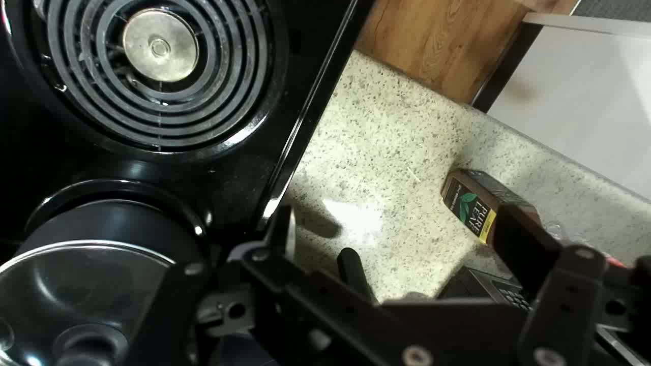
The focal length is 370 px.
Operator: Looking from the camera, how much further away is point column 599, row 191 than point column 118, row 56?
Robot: 29.8 centimeters.
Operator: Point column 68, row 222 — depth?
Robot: 33.8 centimeters.
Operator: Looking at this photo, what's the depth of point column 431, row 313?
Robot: 9.2 centimeters.
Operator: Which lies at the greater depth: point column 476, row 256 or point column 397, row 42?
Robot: Point column 397, row 42.
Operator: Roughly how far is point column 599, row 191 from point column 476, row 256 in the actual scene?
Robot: 23.1 centimeters.
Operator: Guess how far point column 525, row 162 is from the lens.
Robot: 56.2 centimeters.
